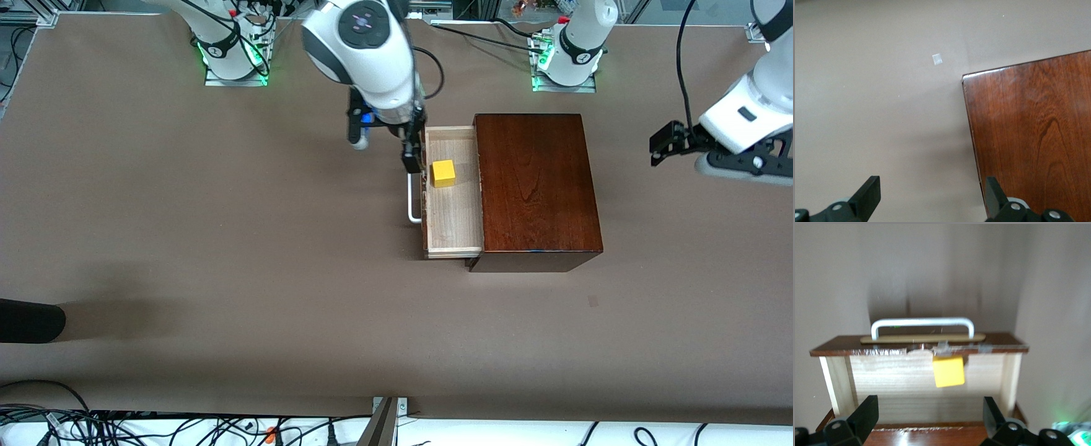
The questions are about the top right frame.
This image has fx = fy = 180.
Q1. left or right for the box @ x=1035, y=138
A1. right

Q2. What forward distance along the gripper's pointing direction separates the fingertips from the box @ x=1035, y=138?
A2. around 186 millimeters

